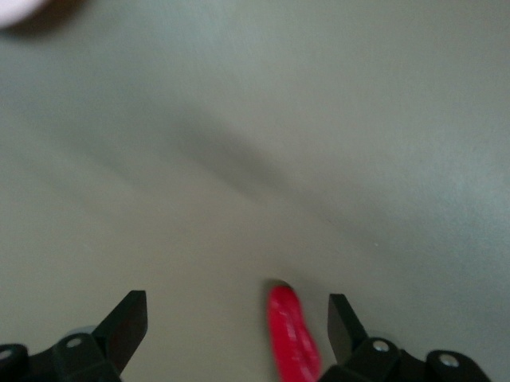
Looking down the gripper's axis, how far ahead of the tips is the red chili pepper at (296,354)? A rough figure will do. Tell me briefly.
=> The red chili pepper at (296,354): 4 in.
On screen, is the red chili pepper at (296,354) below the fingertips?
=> Yes.
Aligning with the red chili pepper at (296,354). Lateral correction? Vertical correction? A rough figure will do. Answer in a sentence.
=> 2 in right and 3 in down should do it.
